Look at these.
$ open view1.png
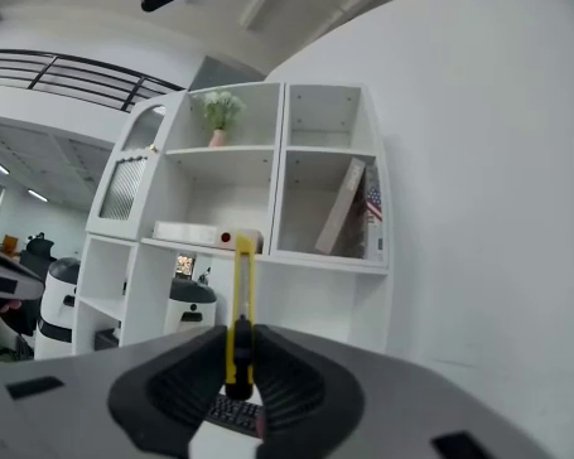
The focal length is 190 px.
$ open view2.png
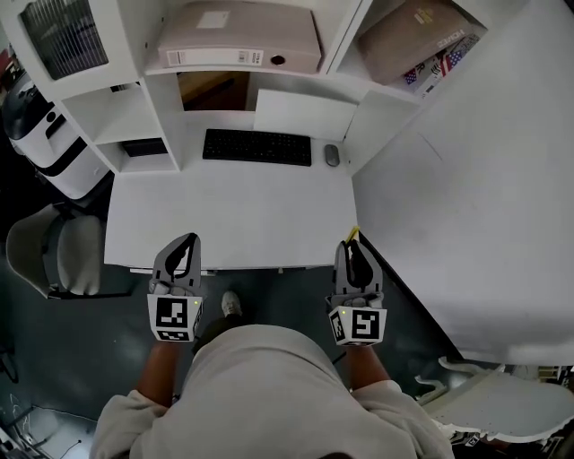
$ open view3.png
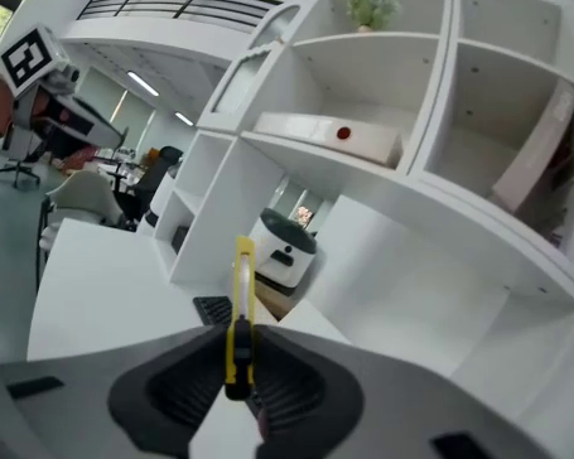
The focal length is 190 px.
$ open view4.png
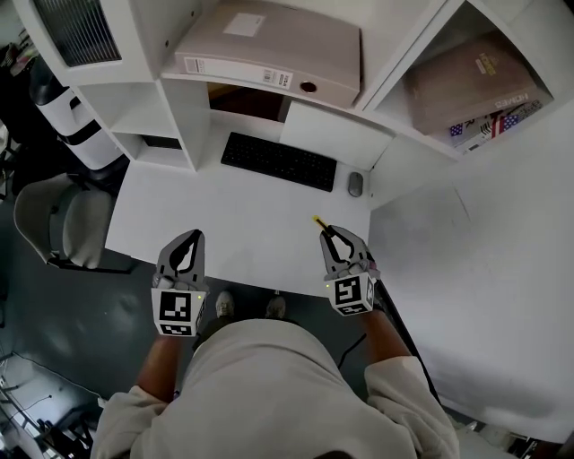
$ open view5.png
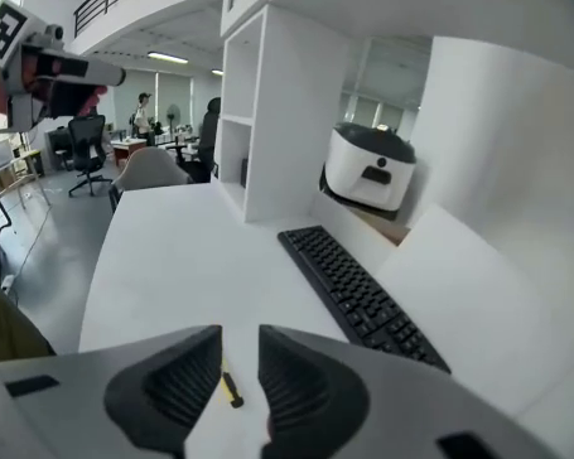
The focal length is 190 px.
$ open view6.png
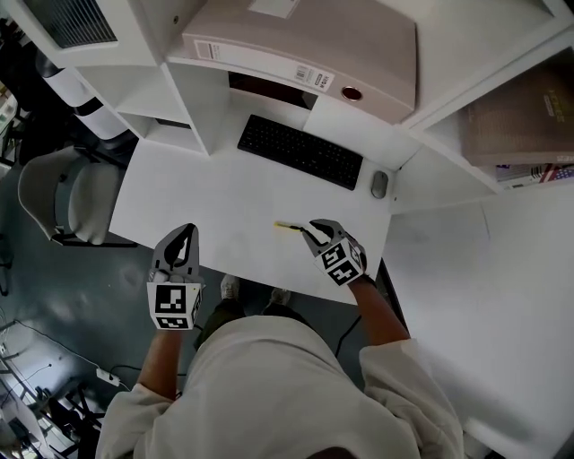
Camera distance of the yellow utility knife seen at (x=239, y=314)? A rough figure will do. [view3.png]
I'd estimate 0.11 metres.
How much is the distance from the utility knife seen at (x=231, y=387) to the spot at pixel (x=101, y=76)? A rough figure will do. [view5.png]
Best guess: 0.41 metres.
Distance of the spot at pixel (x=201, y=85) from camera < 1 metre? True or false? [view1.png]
False.
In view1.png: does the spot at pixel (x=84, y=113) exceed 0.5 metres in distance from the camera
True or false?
True.
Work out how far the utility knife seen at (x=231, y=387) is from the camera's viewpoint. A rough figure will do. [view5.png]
Its depth is about 0.19 metres.
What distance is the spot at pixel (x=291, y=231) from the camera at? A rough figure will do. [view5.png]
0.47 metres or so.
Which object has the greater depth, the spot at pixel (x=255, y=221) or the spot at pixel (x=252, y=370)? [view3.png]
The spot at pixel (x=255, y=221) is further away.
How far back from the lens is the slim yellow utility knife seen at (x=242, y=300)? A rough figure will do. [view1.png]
About 0.11 metres from the camera.
